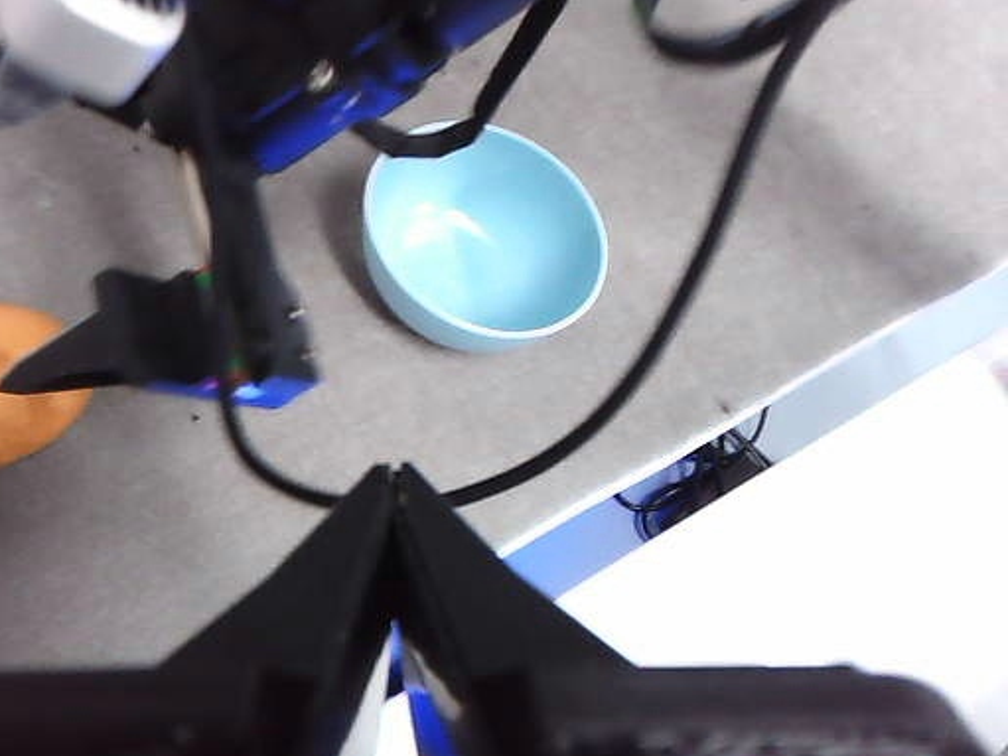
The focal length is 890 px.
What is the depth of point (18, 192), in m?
0.423
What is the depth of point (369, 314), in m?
0.444
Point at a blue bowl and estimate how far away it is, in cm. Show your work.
Position in the image: (484, 237)
Opposite edges: (369, 273), (597, 210)
Apparent span = sqrt((597 - 369)^2 + (273 - 210)^2) = 237 px
True span ≈ 12.0 cm
Depth = focal length * true span / apparent span = 890 * 12.0 / 237 = 45.1 cm
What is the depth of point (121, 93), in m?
0.173
